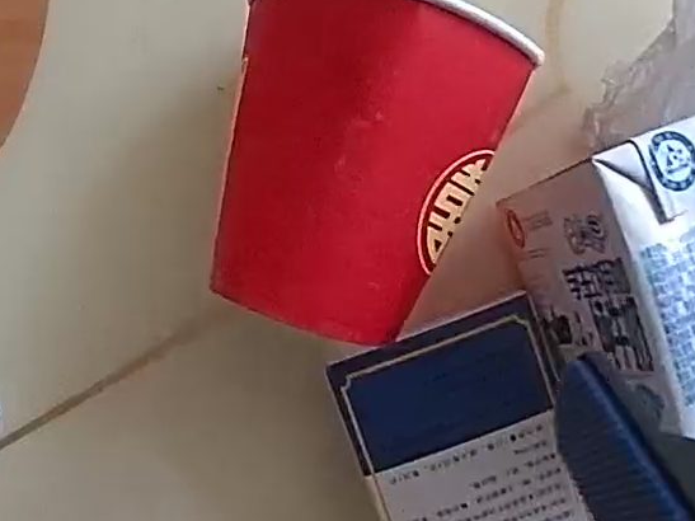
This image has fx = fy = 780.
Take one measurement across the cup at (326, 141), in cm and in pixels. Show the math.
True span ≈ 6.5 cm
Endpoints: (239, 100), (466, 207)
Span in the image = √((466 - 239)² + (207 - 100)²) = 251 px
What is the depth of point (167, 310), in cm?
24.1
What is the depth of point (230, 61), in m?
0.249
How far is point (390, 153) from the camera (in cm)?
18.2
